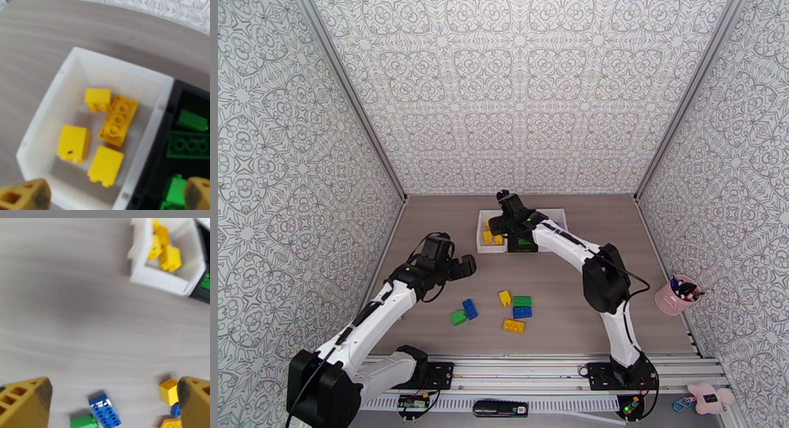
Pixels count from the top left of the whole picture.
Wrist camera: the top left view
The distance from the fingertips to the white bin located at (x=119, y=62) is 13.5 cm.
